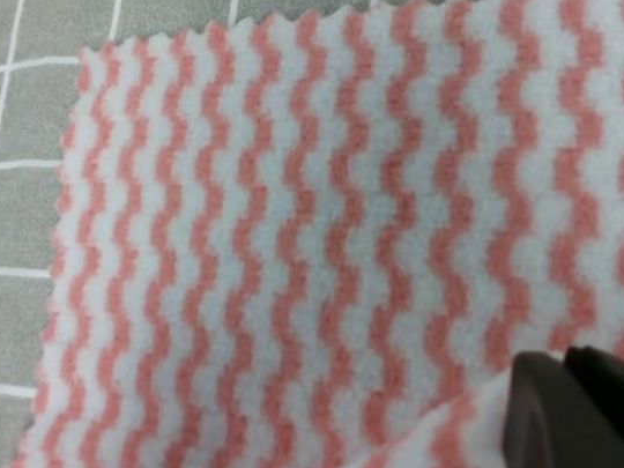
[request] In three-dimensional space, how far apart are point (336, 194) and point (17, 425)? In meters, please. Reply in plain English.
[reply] They're about 0.125 m apart.
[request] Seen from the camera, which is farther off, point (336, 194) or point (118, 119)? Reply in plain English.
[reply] Point (118, 119), by depth.
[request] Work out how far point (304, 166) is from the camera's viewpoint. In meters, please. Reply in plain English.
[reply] It's 0.203 m away.
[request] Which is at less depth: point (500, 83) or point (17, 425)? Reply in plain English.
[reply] Pretty sure it's point (500, 83).
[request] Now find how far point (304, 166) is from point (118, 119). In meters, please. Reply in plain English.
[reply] Around 0.071 m, point to point.
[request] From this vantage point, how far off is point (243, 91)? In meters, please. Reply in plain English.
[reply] I'd estimate 0.217 m.
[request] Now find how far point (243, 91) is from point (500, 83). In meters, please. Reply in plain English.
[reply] Just about 0.076 m.
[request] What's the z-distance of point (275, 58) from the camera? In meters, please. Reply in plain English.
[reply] I'd estimate 0.215 m.
